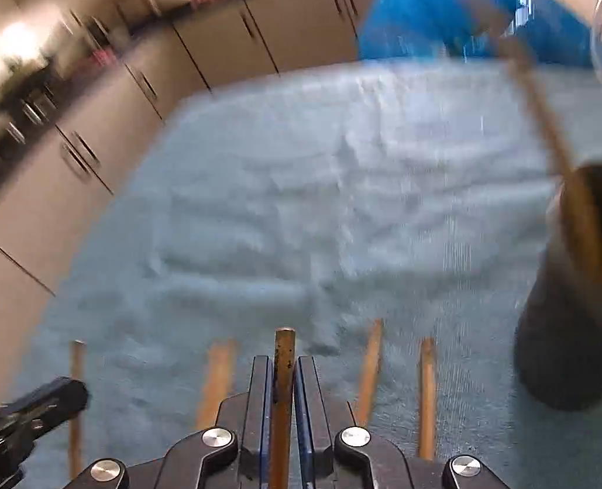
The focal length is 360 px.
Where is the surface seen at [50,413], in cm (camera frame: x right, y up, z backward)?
(-12.4, -8.2, -13.2)

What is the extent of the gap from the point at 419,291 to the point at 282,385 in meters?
0.13

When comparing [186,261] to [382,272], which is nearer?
[382,272]

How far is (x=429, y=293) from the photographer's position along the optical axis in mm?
209

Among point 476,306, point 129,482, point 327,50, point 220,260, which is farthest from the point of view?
point 327,50

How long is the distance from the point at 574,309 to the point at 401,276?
0.13 metres

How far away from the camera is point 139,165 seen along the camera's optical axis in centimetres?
45.7

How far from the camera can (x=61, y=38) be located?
4.177 ft

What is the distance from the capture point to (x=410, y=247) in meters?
0.23

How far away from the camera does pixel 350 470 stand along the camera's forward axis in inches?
2.73

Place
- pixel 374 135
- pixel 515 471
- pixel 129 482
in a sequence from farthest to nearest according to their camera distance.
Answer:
pixel 374 135 → pixel 515 471 → pixel 129 482

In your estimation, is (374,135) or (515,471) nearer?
(515,471)

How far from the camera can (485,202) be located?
0.24 m

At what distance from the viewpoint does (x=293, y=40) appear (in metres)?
1.28

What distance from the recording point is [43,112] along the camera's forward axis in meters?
0.98

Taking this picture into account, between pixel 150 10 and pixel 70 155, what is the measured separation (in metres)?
0.78

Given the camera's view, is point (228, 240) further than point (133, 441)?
Yes

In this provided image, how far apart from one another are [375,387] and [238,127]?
1.147ft

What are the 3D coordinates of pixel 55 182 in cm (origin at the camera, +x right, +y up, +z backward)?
(-72.0, 20.0, -87.6)

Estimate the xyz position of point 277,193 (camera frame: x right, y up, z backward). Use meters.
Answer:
(-0.021, 0.045, -0.315)

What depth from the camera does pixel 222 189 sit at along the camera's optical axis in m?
0.35

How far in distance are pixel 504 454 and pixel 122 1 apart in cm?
181.4

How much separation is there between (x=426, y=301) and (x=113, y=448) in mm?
235
